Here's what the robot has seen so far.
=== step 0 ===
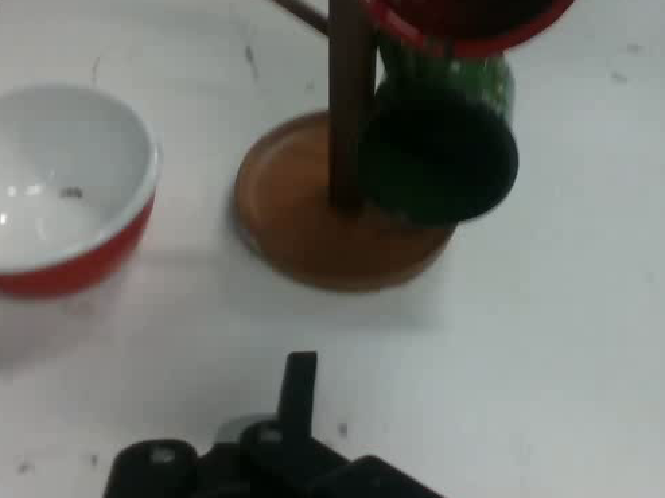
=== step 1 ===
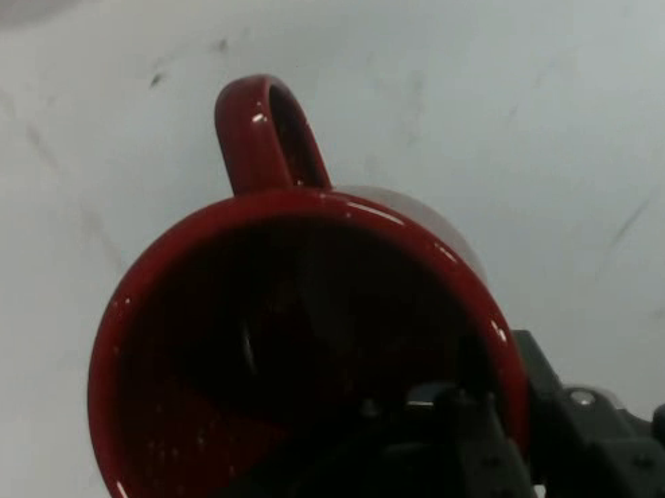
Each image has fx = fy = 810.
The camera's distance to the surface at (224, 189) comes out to 34.8 cm.
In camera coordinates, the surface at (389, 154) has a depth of 32.4 cm.
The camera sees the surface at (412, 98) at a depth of 32.3 cm.
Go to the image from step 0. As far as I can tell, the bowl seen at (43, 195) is 53.2 cm from the camera.
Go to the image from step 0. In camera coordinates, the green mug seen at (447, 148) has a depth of 44.8 cm.
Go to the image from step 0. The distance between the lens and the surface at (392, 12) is 31.3 cm.
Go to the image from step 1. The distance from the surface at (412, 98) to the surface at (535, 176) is 5.8 cm.
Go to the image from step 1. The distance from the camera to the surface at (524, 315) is 30.1 cm.
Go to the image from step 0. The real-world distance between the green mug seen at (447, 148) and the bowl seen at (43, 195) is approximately 26.4 cm.
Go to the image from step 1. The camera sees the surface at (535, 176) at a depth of 30.5 cm.
